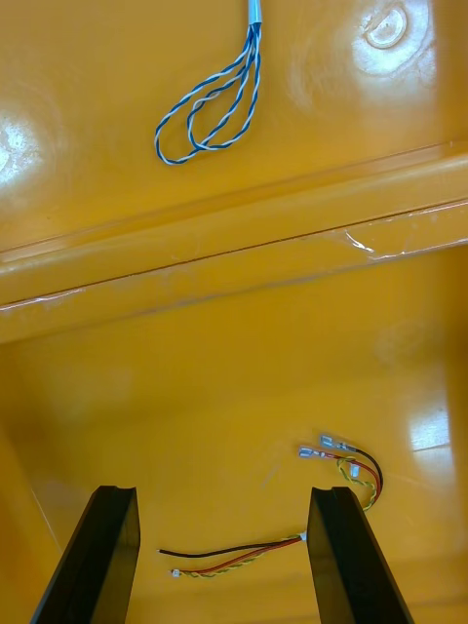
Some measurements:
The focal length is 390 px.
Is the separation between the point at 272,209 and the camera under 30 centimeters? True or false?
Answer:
True
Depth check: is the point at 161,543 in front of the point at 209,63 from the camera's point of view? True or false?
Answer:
False
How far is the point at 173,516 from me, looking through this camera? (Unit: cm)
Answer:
26.1
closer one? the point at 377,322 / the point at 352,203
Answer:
point at 352,203
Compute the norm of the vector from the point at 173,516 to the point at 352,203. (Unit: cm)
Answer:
23.3
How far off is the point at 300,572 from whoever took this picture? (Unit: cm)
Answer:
27.3
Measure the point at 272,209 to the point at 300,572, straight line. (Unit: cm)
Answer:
26.5
